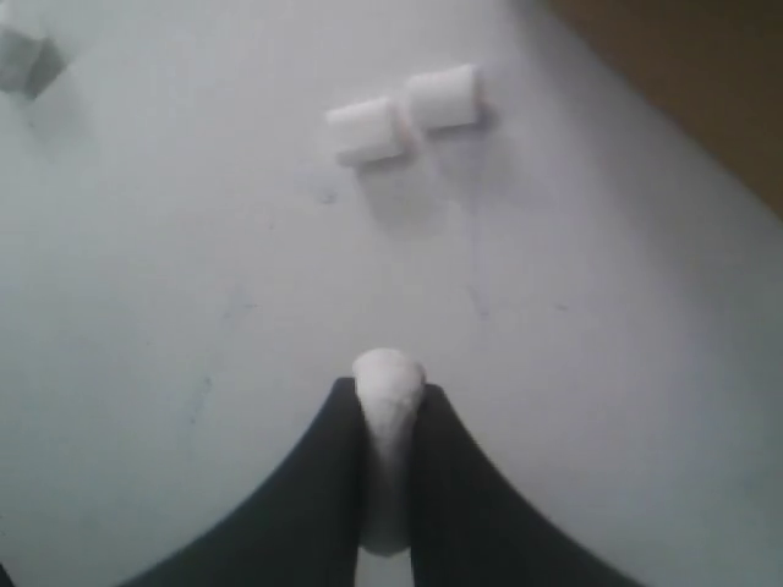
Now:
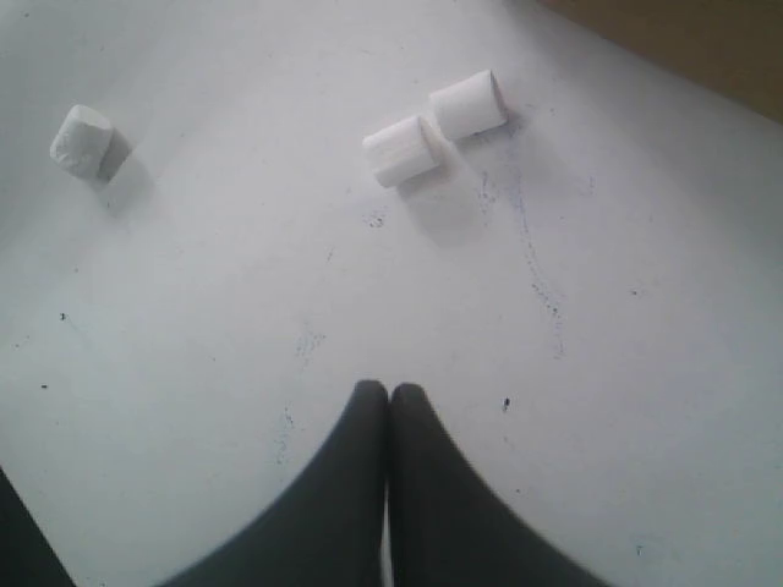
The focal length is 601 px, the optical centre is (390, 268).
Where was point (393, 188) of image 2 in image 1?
[351, 169]
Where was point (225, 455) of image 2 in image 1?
[139, 409]
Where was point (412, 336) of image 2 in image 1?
[348, 321]
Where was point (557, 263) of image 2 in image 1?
[502, 272]
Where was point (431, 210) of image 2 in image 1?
[387, 197]
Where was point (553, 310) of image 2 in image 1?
[491, 317]
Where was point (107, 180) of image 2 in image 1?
[33, 95]
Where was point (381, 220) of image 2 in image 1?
[333, 197]
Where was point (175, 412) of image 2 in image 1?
[89, 358]
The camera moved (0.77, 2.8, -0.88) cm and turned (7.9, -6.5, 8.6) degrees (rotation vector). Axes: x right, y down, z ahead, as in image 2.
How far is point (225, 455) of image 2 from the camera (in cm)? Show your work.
In image 1: (139, 409)
Lens distortion: small
Corrected for the turn = (139, 409) rotated by (-7.9, 6.5, -8.6) degrees = (236, 524)
Shift in y = 524 - 455 = 69 px
Pixels from centre = 524 - 268 = 256 px
Depth = (focal length * move down - pixels from centre * move ahead) / shift = (601 * 2.8 - 256 * (-0.88)) / 69 = (1682.8 - (-225.28)) / 69 = 1908.08 / 69 = 27.7 cm
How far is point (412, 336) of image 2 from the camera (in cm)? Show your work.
In image 1: (348, 321)
Lens distortion: small
Corrected for the turn = (348, 321) rotated by (-7.9, 6.5, -8.6) degrees = (431, 406)
Shift in y = 406 - 336 = 70 px
Pixels from centre = 406 - 268 = 138 px
Depth = (focal length * move down - pixels from centre * move ahead) / shift = (601 * 2.8 - 138 * (-0.88)) / 70 = (1682.8 - (-121.44)) / 70 = 1804.24 / 70 = 25.8 cm
